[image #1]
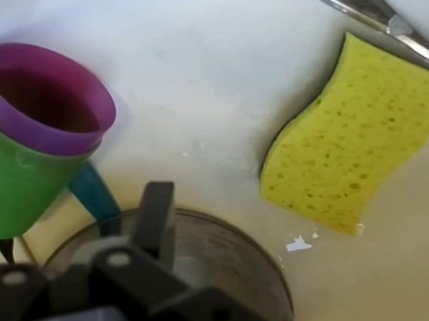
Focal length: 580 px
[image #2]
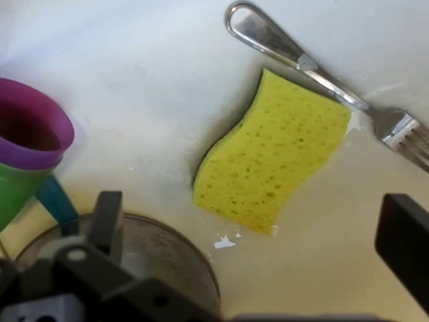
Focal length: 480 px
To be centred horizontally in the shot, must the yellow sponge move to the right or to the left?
left
